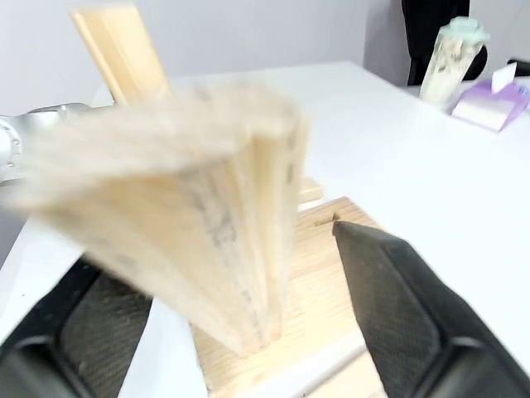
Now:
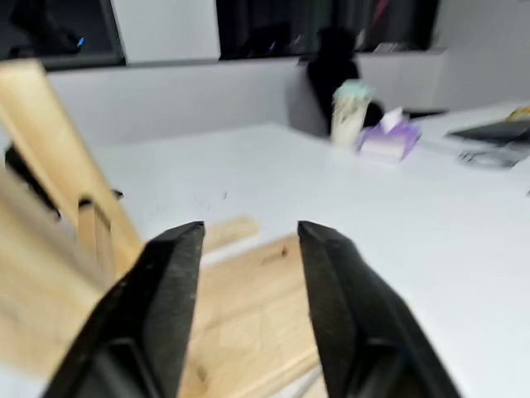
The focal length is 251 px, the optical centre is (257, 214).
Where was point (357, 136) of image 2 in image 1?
[453, 91]
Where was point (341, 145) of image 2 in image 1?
[431, 99]
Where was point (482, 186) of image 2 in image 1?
out of view
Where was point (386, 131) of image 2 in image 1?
[493, 92]
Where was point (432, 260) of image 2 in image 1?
[512, 255]
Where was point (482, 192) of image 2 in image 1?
out of view
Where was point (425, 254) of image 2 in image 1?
[505, 247]
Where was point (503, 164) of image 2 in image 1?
out of view
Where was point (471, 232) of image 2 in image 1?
out of view
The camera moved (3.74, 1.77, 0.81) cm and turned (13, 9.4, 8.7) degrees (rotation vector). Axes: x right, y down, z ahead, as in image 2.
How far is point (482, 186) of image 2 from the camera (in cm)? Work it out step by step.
Same point in image 1: out of view, so can't triangulate
Estimated depth: about 46.8 cm
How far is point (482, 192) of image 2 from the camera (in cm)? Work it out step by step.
Same point in image 1: out of view, so can't triangulate
Estimated depth: about 45.0 cm
